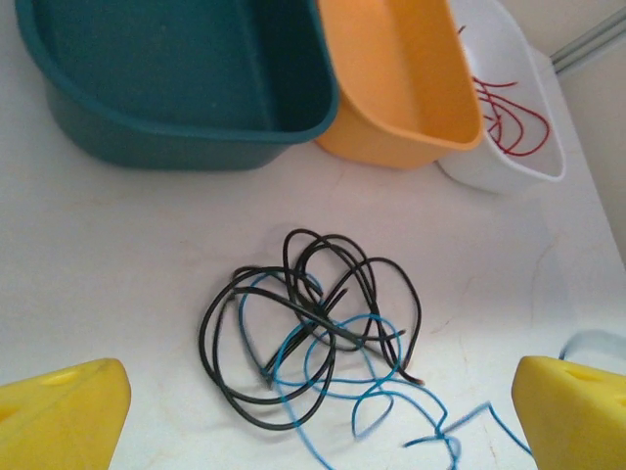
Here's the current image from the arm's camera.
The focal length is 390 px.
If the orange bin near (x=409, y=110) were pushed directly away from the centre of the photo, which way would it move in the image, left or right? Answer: Right.
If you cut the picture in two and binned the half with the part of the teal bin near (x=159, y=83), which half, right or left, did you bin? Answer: Left.
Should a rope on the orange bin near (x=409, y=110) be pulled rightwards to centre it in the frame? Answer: No.
